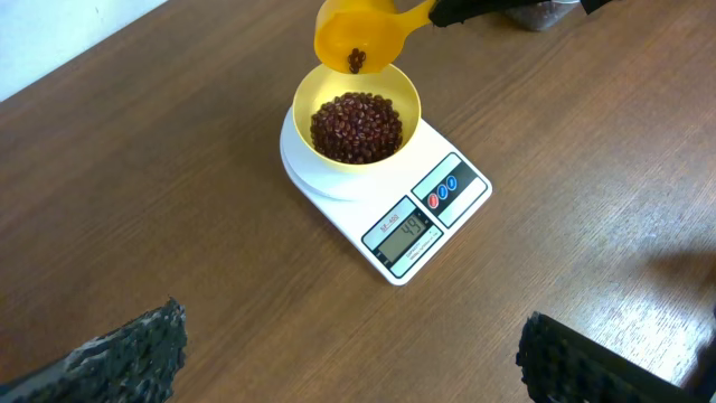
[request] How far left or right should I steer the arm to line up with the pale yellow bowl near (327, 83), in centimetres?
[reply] I'd say 3 cm to the left.
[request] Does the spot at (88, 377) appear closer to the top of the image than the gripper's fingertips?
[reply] No.
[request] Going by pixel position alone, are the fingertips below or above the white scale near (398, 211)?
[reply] In the picture, the fingertips are below the white scale near (398, 211).
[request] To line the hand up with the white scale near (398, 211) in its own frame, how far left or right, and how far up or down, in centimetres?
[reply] Shift 4 cm to the right and 10 cm down.
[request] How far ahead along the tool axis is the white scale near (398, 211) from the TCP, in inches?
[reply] 10 in ahead.
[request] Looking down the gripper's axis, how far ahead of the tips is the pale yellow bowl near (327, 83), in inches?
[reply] The pale yellow bowl near (327, 83): 13 in.
